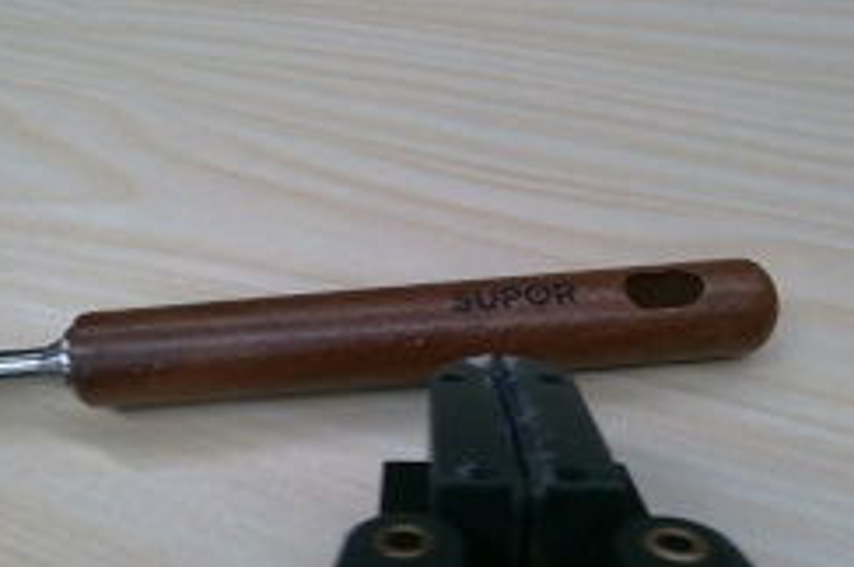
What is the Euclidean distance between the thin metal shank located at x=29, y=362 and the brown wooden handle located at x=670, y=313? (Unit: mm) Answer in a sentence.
The thin metal shank located at x=29, y=362 and the brown wooden handle located at x=670, y=313 are 113 millimeters apart.

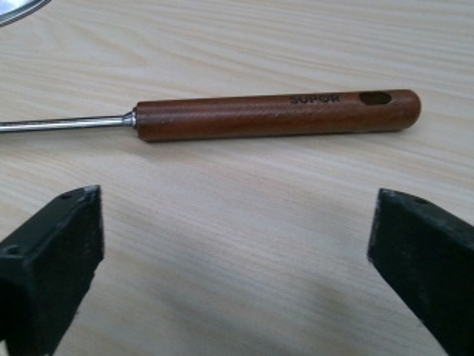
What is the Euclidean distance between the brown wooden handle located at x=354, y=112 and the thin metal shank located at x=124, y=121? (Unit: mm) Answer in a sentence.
The brown wooden handle located at x=354, y=112 and the thin metal shank located at x=124, y=121 are 99 millimeters apart.

